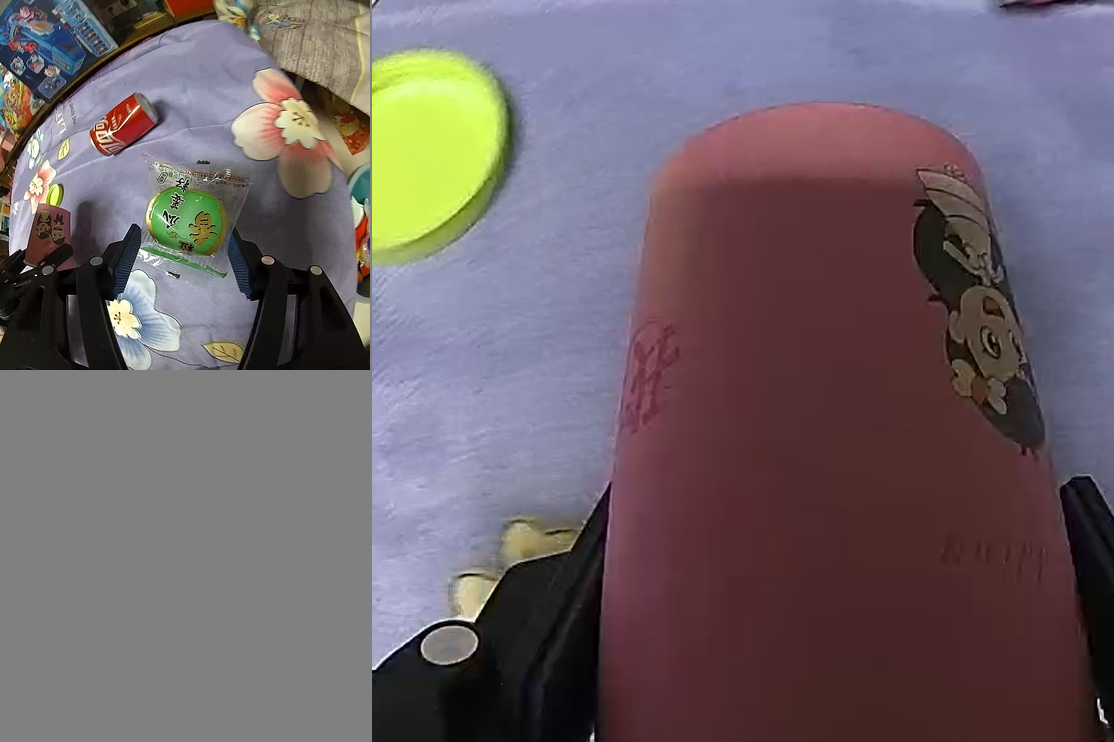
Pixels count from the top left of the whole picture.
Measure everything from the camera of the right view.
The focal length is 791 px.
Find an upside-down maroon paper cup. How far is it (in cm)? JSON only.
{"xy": [833, 480], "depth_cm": 8.0}
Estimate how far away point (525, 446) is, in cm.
15.1
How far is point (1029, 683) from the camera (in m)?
0.074
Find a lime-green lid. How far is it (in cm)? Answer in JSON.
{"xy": [402, 159], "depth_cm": 16.8}
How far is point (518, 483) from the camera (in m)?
0.148
